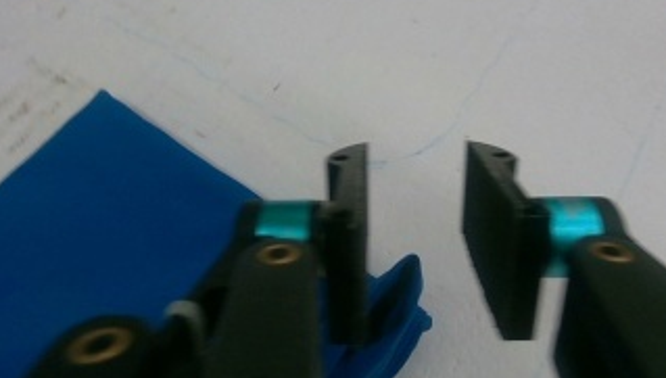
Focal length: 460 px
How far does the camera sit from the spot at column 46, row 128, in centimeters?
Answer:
20.6
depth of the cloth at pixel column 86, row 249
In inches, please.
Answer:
6.8
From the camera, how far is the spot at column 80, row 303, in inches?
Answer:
6.4
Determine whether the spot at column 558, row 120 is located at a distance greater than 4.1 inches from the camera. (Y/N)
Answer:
Y
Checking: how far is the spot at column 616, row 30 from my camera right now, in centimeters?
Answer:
20.6
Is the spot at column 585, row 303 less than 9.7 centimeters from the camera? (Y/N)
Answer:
Y
